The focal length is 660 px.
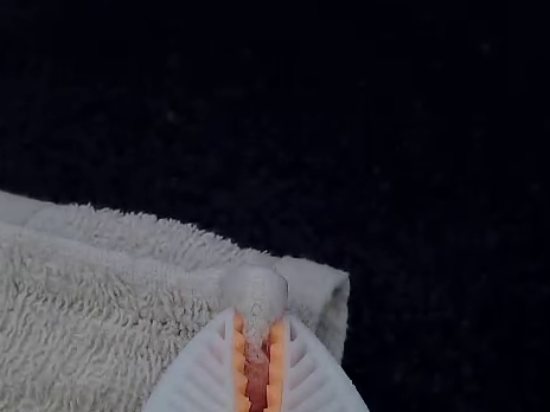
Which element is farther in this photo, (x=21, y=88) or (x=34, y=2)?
(x=34, y=2)

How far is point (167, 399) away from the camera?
10.7cm

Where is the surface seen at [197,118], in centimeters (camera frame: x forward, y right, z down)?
(18.6, -2.2, -2.5)

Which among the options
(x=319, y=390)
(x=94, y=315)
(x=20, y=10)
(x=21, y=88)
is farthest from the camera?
(x=20, y=10)

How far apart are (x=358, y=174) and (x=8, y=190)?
3.86 inches

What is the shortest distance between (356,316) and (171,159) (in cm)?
6.6

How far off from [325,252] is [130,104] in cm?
7.4

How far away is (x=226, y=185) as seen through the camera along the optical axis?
6.86 inches

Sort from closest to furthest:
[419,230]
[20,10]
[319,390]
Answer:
[319,390], [419,230], [20,10]

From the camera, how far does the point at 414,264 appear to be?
0.16m

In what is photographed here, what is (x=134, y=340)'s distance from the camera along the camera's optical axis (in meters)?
0.13

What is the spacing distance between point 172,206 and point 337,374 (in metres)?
0.07

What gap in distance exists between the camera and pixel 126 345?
13.3 cm

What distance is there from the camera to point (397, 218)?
17.0 centimetres

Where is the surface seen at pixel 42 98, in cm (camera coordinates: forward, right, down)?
(19.1, -7.2, -3.4)

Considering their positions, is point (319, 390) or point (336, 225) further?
point (336, 225)

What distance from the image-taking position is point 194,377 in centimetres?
11.2

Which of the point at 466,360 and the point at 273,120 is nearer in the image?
the point at 466,360

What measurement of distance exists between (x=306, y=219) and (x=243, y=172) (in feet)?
0.07

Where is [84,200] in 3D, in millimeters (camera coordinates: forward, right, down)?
(171, -51, -2)

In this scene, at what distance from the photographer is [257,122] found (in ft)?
0.61

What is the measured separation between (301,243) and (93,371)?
63mm

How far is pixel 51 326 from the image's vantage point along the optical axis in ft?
0.44
